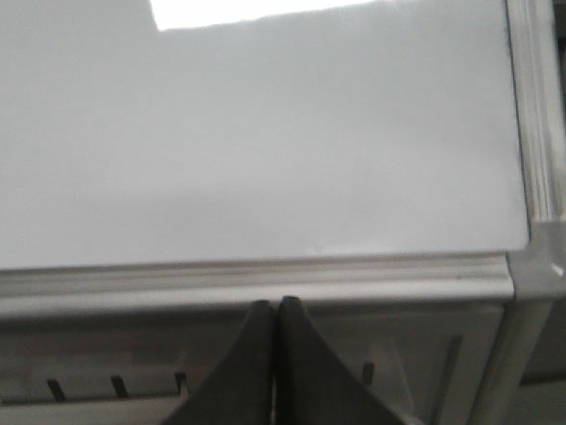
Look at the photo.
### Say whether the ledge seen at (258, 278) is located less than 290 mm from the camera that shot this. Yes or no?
yes

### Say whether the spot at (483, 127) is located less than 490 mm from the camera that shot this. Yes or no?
yes

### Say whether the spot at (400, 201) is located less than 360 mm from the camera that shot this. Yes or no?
yes

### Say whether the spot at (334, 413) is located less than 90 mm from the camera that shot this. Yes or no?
yes

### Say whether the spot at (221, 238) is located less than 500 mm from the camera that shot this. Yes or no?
yes

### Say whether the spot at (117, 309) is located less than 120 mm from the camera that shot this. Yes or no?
no

